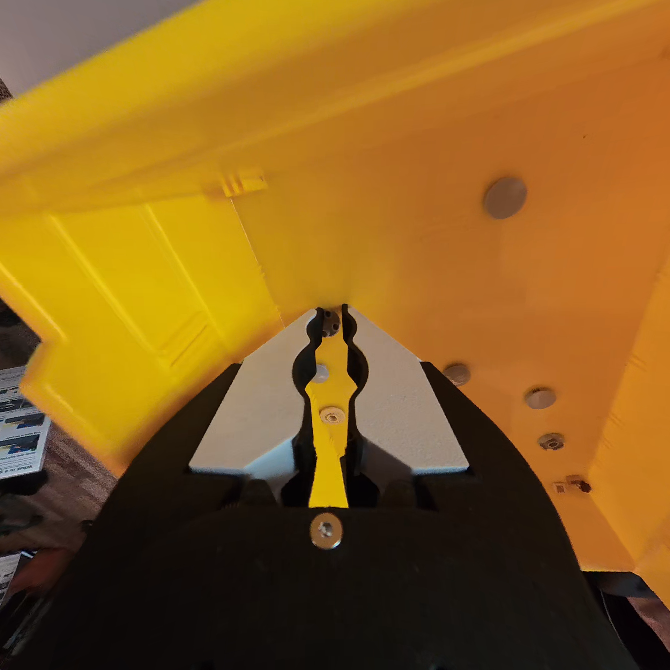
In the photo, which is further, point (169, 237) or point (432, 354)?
point (432, 354)

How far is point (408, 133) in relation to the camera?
4.24 inches

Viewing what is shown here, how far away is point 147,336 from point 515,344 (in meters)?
0.172

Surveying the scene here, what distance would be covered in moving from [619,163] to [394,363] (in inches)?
4.62

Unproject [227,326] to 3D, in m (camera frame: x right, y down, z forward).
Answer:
(-0.044, -0.003, 0.116)

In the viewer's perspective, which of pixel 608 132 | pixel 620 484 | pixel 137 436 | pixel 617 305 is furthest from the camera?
pixel 620 484

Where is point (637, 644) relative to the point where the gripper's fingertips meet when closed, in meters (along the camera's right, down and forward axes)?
(0.476, 0.500, 0.289)

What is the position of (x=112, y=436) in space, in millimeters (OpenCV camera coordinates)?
(-56, 25, 70)

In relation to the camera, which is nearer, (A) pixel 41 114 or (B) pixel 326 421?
(A) pixel 41 114

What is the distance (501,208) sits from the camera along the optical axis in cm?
11.9

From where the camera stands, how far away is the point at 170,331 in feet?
0.293

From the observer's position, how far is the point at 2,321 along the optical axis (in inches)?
41.49

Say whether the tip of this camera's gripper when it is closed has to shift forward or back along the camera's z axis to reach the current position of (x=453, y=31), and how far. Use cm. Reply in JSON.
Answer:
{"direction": "back", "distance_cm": 11.5}

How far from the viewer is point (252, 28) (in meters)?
0.034

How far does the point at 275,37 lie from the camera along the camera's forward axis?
0.034m

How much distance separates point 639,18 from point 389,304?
0.112 m

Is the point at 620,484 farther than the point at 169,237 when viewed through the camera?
Yes

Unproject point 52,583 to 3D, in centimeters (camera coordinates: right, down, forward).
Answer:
(-231.2, 203.2, 230.1)

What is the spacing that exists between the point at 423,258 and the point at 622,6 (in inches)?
3.29

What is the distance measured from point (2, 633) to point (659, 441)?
156.14 inches

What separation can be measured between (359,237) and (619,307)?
0.438 feet

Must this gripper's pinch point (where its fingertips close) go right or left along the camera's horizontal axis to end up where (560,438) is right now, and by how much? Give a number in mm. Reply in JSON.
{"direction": "right", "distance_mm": 154}

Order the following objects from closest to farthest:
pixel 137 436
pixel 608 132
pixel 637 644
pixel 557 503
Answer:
pixel 137 436 → pixel 608 132 → pixel 557 503 → pixel 637 644

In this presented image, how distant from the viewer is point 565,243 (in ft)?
0.412

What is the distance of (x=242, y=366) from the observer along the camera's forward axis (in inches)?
3.72

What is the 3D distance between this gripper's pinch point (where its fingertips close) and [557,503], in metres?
0.233

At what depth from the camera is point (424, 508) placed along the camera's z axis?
0.201ft
